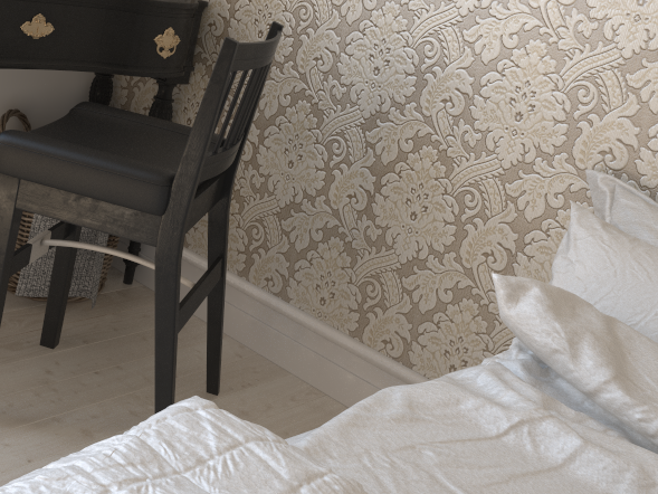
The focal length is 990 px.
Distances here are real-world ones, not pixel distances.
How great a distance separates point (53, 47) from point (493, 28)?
99 centimetres

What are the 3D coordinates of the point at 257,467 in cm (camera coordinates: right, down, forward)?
(-7, 22, 103)

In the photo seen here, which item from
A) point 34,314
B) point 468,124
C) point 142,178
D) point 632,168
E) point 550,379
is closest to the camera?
point 550,379

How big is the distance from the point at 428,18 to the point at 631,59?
0.47 meters

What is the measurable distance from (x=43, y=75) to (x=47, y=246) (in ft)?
2.44

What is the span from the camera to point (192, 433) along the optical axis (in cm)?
106

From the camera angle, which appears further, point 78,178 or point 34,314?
point 34,314

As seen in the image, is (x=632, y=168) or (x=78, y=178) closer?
(x=78, y=178)

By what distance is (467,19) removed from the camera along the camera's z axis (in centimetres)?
211

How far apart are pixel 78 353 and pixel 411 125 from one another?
3.08ft

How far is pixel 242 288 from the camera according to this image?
2.57 metres

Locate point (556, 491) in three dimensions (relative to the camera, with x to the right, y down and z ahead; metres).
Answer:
(0.27, 0.29, 1.27)

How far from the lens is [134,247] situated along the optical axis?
2752mm

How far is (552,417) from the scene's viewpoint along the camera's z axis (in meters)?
1.37

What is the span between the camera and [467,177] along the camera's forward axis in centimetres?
216

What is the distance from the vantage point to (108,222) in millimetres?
1819

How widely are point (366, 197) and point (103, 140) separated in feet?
2.16

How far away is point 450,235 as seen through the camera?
221 cm

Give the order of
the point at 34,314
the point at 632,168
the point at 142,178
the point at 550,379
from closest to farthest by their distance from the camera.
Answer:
the point at 550,379, the point at 142,178, the point at 632,168, the point at 34,314

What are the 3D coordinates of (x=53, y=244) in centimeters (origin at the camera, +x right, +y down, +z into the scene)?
(-58, 0, 207)

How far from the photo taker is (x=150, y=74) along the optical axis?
7.85ft

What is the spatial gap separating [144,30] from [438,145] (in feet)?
2.51

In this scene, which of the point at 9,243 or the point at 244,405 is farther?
the point at 244,405
